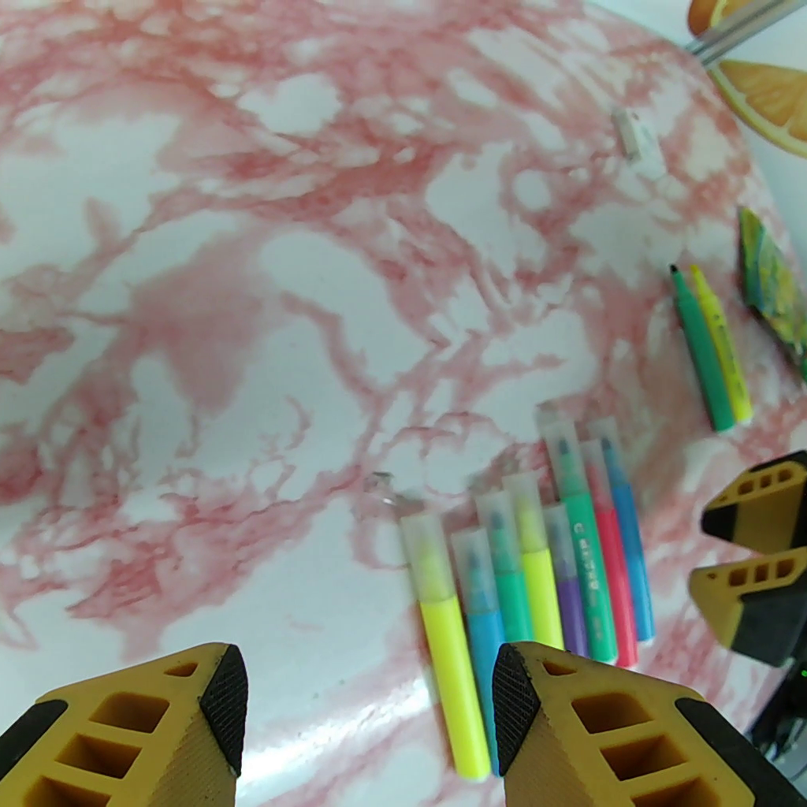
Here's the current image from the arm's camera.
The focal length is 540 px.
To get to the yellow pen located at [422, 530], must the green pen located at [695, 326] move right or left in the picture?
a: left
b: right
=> a
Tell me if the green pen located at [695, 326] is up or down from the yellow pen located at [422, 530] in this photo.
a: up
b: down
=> a
